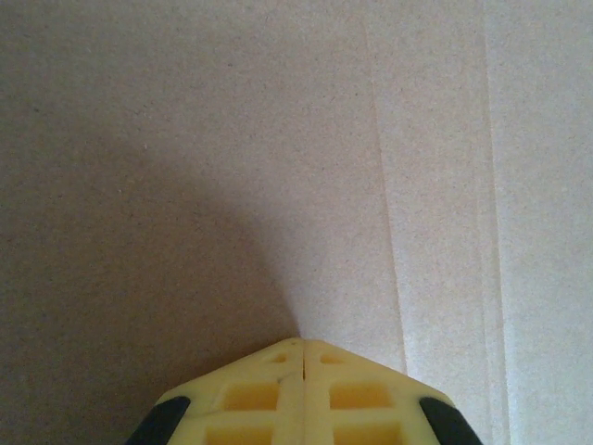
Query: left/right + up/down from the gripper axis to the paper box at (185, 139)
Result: I'd say 2.5 cm to the left and 5.4 cm up.
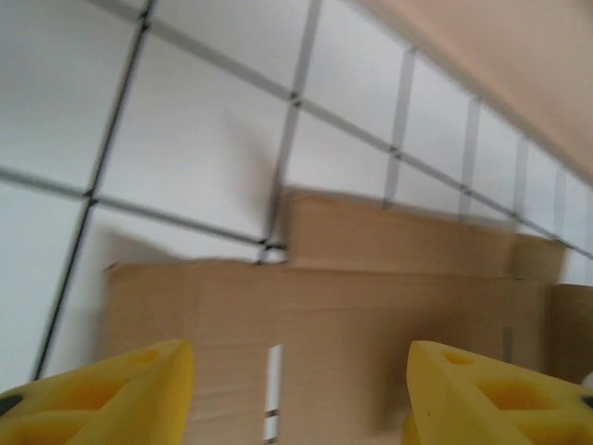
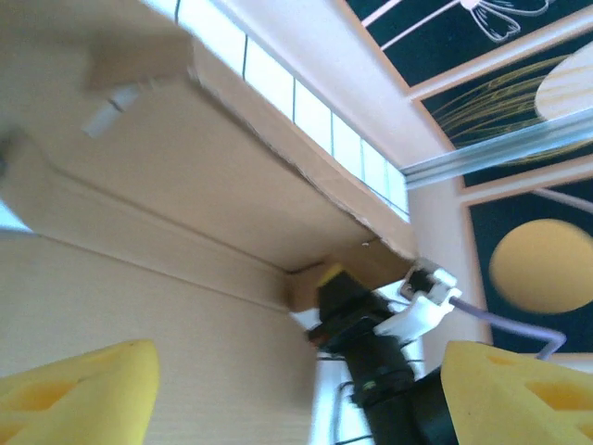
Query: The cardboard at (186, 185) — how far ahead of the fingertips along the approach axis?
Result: Approx. 18.8 cm.
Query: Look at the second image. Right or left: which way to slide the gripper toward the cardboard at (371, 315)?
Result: Right!
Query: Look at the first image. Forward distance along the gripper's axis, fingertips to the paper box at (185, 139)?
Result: About 0.9 cm.
